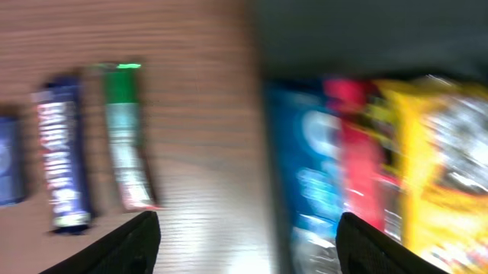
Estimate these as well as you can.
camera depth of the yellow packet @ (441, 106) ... 17.1cm
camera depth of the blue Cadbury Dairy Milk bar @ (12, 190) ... 21.2cm
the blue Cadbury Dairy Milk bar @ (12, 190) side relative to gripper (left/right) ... Left
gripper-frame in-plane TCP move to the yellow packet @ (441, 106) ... Right: 13.7cm and up: 1.6cm
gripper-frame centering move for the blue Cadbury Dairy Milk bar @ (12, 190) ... Left: 20.1cm and down: 6.3cm
